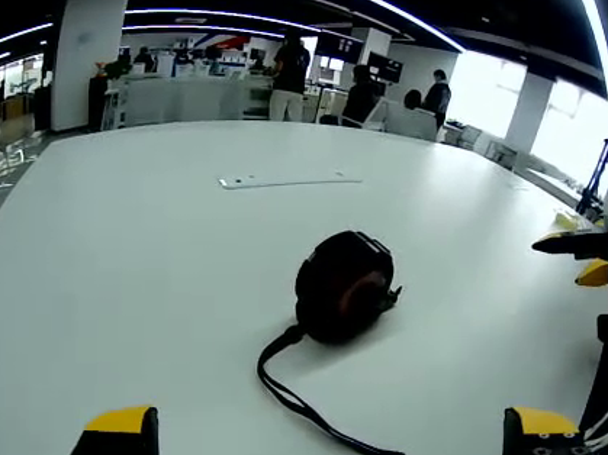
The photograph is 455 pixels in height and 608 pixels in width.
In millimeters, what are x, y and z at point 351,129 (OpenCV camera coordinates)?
(194, -427, 1273)

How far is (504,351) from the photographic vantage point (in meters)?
0.258

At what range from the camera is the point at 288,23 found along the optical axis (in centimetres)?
582.4

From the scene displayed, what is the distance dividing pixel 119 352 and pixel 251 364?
113 mm

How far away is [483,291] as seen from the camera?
354 mm

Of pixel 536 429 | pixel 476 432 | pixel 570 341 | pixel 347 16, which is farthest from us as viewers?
pixel 347 16

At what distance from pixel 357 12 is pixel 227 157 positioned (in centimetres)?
643.1

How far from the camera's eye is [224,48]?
572.5 cm

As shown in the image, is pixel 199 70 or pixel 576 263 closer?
pixel 576 263

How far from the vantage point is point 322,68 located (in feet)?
11.775

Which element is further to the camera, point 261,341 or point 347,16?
point 347,16

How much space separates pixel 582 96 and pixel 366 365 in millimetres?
6063

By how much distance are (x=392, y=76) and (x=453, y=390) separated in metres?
4.388

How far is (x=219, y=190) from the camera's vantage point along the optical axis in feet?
1.607

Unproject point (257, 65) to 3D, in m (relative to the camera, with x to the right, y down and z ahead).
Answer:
(-1.057, -3.396, 5.759)

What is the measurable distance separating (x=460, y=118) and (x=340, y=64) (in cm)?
322.8

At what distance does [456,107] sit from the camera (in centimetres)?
548.3

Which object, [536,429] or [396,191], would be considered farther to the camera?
[396,191]

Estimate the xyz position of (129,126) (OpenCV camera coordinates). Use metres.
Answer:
(-0.601, -0.362, 0.894)

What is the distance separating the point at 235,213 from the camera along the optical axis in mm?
428

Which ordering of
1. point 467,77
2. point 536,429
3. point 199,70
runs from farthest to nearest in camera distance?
point 467,77 → point 199,70 → point 536,429

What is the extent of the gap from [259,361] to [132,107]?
1.019 m

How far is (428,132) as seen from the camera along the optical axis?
1705mm
